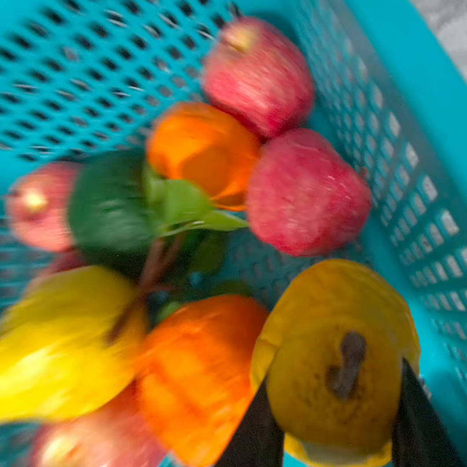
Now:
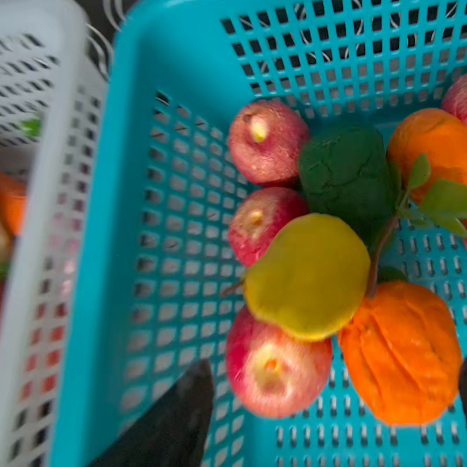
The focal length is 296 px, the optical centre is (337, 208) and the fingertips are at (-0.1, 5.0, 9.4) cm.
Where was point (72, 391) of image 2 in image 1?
out of view
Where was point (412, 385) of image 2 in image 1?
[200, 418]
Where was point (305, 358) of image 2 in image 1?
[103, 430]
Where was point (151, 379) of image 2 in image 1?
out of view
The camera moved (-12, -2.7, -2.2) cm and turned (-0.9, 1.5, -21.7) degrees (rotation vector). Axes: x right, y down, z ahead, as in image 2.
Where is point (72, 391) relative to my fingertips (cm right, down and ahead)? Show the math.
Match in image 1: out of view, so can't triangulate
Estimated depth ≈ 11.0 cm
Right of the camera ≈ -9.8 cm
Down from the camera ≈ 6.4 cm
From the fingertips = (right, down, depth) - fingertips = (-9.8, 6.4, 11.0) - (-0.1, 5.0, 9.4) = (-9.7, 1.4, 1.6) cm
Is that point where the fingertips would close? no
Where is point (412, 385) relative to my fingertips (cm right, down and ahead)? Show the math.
Match in image 1: (200, 418)
Lens distortion: small
Without the rotation = (200, 418) rotated by (0.9, -1.5, 21.7) degrees = (124, 347)
Parallax in x = 124 - 412 = -288 px
Pixels from centre = 124 - 337 = -213 px
Depth = (focal length · move right - pixels from centre · move ahead) / parallax = (296 · (-12) - (-213) · (-2.2)) / (-288) = (-3552 - 468.6) / (-288) = -4020.6 / (-288) = 14.0 cm
Right of the camera ≈ 3.6 cm
Down from the camera ≈ 7.9 cm
From the fingertips = (right, down, depth) - fingertips = (3.6, 7.9, 14.0) - (-0.1, 5.0, 9.4) = (3.7, 2.9, 4.6) cm
Is that point where the fingertips would close? no
